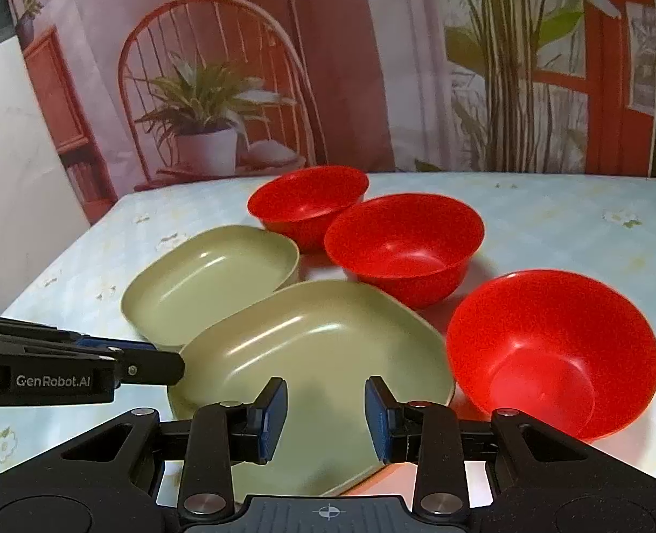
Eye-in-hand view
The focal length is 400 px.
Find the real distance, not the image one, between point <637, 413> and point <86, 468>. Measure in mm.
Straight line: 200mm.
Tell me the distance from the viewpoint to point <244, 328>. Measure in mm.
262mm from the camera.
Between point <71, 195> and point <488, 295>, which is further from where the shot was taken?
It would be point <71, 195>.
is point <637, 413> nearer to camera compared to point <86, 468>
No
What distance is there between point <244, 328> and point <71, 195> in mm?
I get 1081mm.
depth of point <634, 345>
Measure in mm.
170mm or so.
